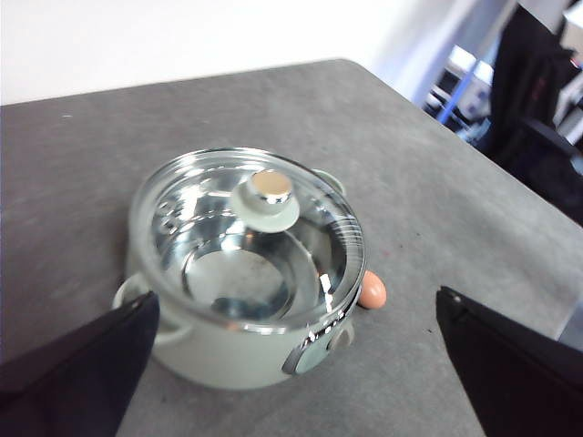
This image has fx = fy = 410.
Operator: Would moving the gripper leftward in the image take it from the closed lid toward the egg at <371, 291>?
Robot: no
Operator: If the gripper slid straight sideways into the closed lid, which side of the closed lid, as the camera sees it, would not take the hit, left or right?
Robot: left
